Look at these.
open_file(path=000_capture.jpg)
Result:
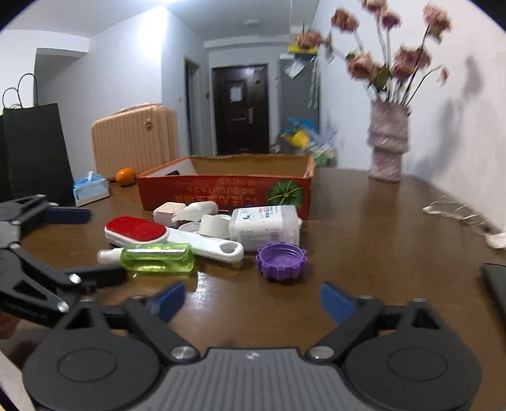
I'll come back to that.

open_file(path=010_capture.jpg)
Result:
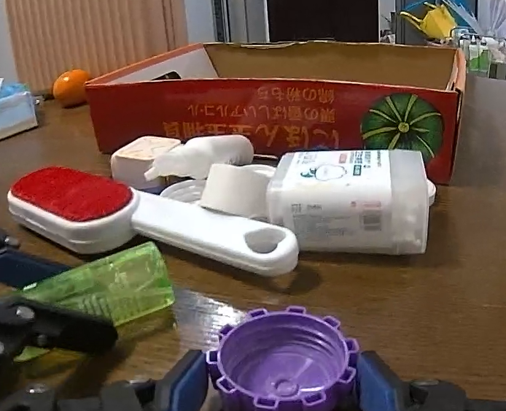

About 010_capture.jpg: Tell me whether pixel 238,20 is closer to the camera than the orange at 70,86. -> No.
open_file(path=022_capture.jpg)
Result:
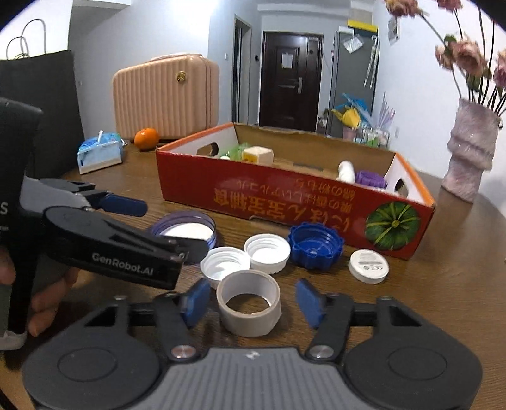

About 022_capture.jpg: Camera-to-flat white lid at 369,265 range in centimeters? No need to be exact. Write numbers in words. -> Twenty centimetres.
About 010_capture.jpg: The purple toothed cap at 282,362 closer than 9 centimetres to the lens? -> No.
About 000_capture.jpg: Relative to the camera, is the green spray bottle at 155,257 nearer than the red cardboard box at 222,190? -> Yes.
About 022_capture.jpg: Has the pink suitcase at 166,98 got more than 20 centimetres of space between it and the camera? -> Yes.
